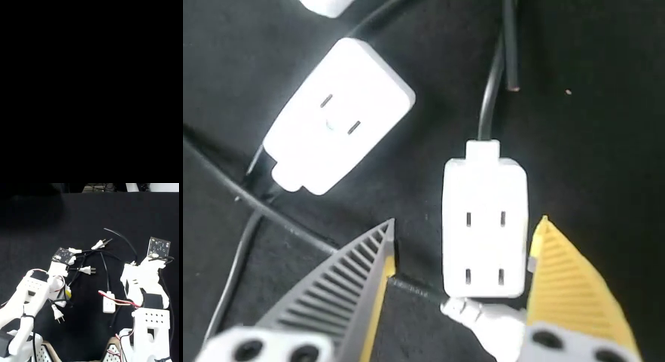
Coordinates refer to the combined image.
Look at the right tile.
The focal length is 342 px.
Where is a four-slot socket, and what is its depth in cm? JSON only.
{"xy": [484, 227], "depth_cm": 11.5}
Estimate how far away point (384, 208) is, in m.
0.140
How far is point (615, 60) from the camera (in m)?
0.123
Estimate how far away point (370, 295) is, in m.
0.096
